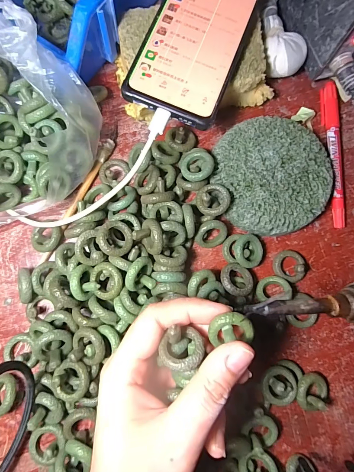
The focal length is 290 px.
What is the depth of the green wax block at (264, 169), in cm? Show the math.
Endpoints: (210, 179), (333, 179)
True size ≈ 10.7 cm
Apparent size = 333 − 210 = 123 px
Distance from the camera = focal length × true size ÷ apparent size = 290 × 10.7 ÷ 123 = 25.2 cm
